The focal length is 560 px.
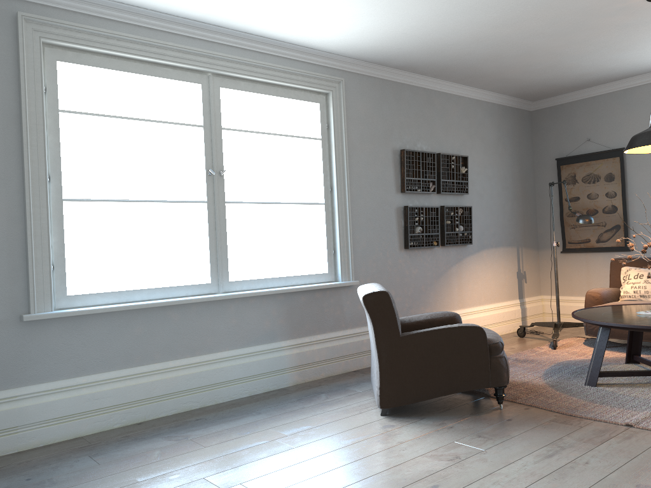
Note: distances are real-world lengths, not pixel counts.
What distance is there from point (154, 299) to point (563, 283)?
496 centimetres

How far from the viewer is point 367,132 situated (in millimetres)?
5173

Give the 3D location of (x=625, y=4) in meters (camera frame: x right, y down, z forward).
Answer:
(2.18, -1.72, 4.10)

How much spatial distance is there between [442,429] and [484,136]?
4.02m

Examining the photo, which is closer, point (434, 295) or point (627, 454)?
point (627, 454)

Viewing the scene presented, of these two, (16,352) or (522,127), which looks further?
(522,127)

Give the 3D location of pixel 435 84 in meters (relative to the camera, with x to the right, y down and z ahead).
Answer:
(1.13, -1.60, 5.78)

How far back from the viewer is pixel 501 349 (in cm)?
355

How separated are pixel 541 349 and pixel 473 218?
1.61 m

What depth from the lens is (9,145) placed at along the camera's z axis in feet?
10.8

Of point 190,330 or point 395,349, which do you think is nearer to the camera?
point 395,349

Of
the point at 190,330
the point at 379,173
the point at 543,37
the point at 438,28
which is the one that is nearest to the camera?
the point at 190,330

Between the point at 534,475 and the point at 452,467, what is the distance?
1.21ft

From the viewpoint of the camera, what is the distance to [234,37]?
4266 mm

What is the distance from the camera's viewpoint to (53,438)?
3343 mm

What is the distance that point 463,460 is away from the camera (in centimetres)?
276

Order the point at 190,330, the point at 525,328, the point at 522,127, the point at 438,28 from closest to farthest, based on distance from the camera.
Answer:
the point at 190,330, the point at 438,28, the point at 525,328, the point at 522,127

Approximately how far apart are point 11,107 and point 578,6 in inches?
153

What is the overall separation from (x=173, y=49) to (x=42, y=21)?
33.4 inches

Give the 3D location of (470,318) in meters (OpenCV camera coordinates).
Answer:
(1.54, 0.83, 5.98)

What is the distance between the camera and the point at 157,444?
10.6 ft

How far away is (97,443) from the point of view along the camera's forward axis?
10.8ft

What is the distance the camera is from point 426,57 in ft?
16.6
